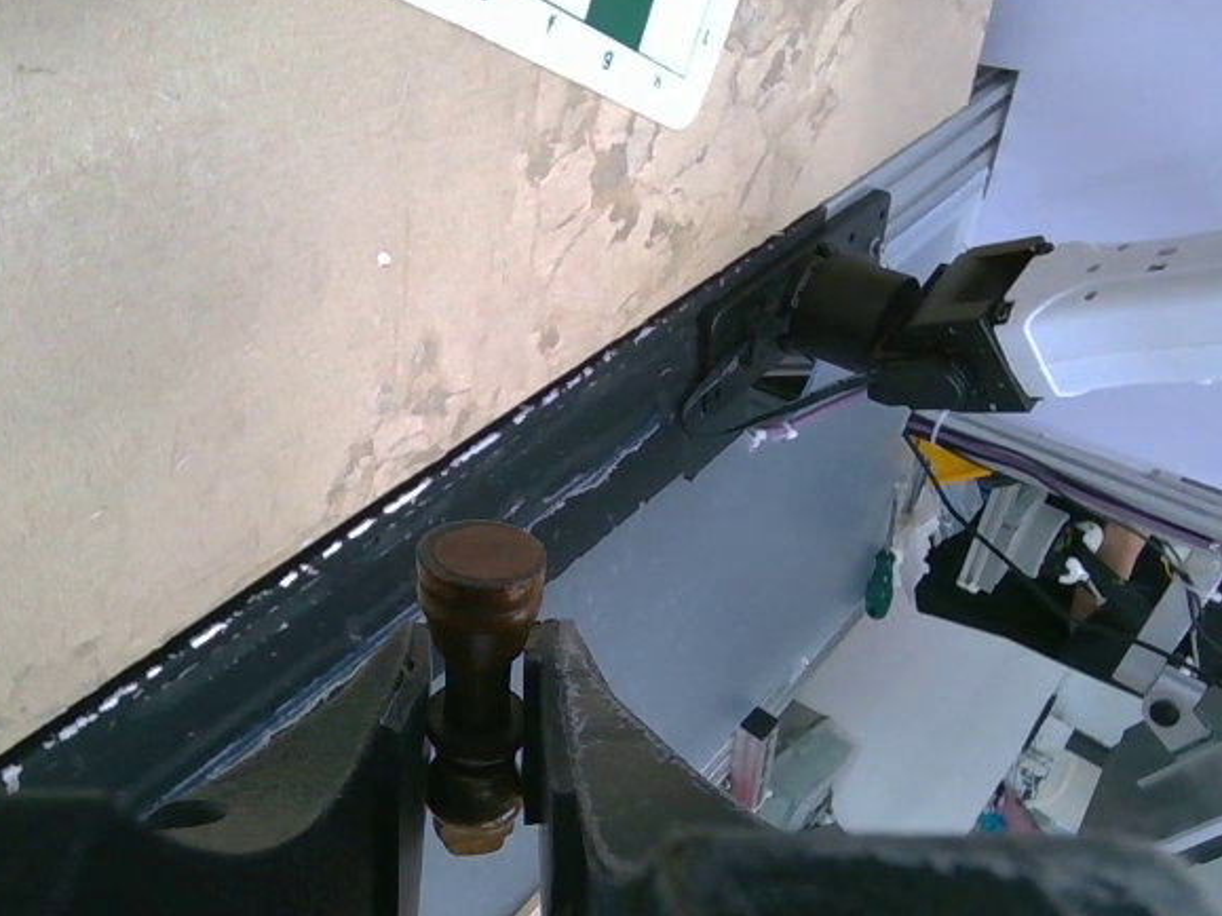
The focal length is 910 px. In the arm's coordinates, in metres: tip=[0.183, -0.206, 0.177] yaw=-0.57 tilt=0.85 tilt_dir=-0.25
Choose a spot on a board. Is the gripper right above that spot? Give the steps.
Board: pixel (619, 28)
Going straight down, the gripper lands at: (48, 338)
Offset right in the image ≈ 0.233 m
Offset up in the image ≈ 0.055 m
Image right, in the arm's axes = (cos(yaw), sin(yaw)) = (cos(-0.57), sin(-0.57)) = (0.842, -0.540)
Image up, in the arm's axes = (-sin(yaw), cos(yaw)) = (0.540, 0.842)
Move = offset right · image right + offset up · image up = 0.233 · (0.842, -0.540) + 0.055 · (0.540, 0.842) = (0.226, -0.080) m
Goal = tip + move = (0.183, -0.206) + (0.226, -0.080) = (0.409, -0.286) m
Length of the move = √(0.226² + (-0.080)²) = 0.240 m
Lined up (within 0.02 m)? 0.240 ≥ 0.02, so no
